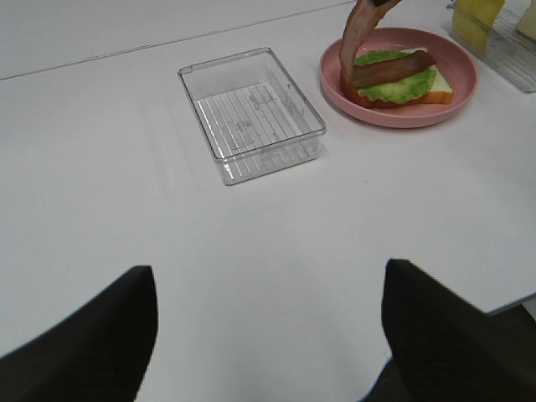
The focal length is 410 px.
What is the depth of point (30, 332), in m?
0.371
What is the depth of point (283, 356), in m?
0.348
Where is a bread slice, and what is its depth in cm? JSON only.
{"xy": [440, 94], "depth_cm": 53.8}
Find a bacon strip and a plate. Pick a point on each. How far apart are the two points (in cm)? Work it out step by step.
Bacon strip: pixel (378, 73), depth ≈ 55.3 cm
Plate: pixel (456, 66), depth ≈ 57.8 cm
Gap across the image ≈ 11.5 cm
Depth gap = 57.8 - 55.3 = 2.5 cm
Total distance = √(gap across the image² + depth gap²) = √(11.5² + 2.5²) = 11.8 cm
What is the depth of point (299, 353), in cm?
34.9
